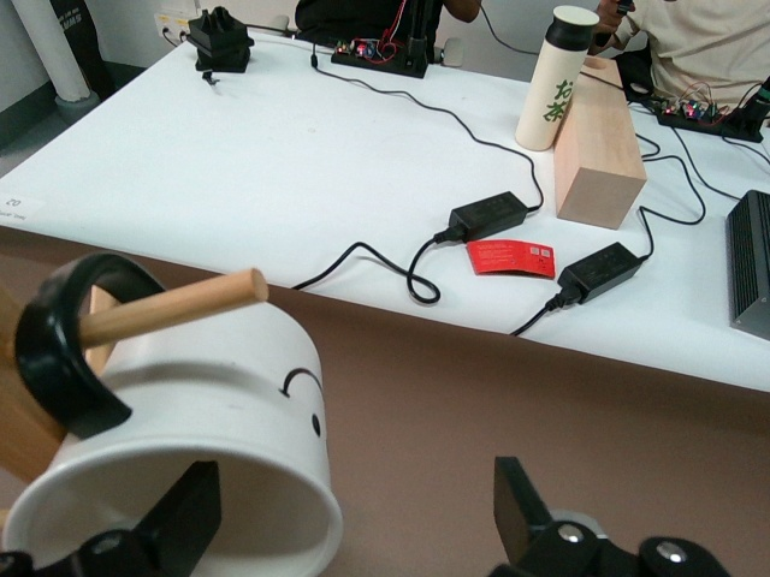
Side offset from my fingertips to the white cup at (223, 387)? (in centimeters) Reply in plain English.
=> Roughly 4.0 cm to the left for the white cup at (223, 387).
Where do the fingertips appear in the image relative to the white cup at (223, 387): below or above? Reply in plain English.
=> In the image, the fingertips are below the white cup at (223, 387).
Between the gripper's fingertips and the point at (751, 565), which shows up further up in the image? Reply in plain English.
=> The gripper's fingertips are further up in the image.
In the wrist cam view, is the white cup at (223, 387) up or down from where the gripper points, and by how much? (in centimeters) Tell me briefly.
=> 3.5 cm up in the tool frame.
